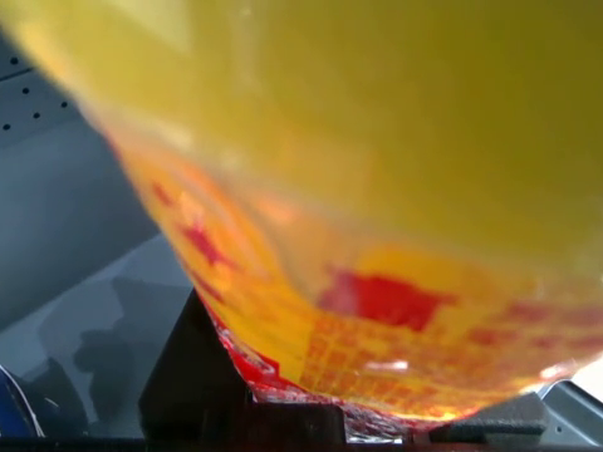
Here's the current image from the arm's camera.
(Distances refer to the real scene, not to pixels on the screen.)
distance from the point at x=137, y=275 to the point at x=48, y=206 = 9 cm
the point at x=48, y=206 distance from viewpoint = 29 cm
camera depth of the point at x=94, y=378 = 23 cm
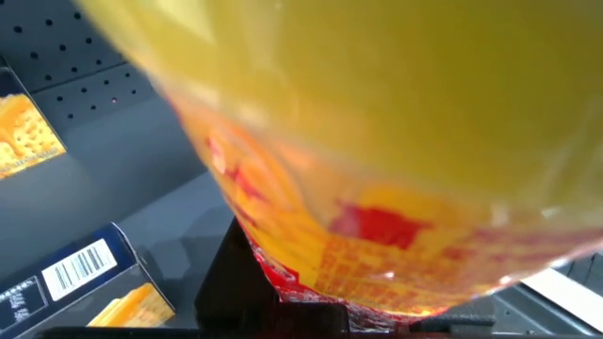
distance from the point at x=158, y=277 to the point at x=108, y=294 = 10 cm
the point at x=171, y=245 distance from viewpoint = 27 cm
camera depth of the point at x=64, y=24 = 30 cm
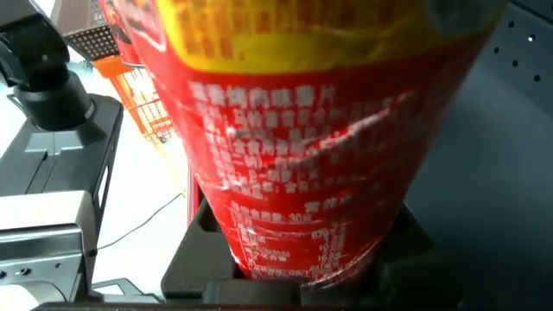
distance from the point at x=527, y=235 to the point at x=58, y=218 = 47 cm
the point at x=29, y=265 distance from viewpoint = 33 cm
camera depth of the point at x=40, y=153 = 41 cm
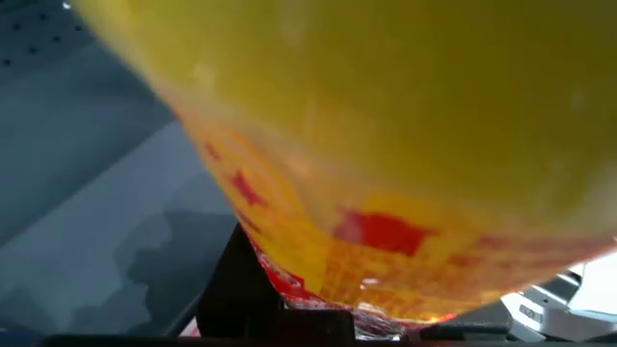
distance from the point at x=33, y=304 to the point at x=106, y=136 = 14 cm
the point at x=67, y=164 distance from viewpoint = 26 cm
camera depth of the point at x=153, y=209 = 25 cm
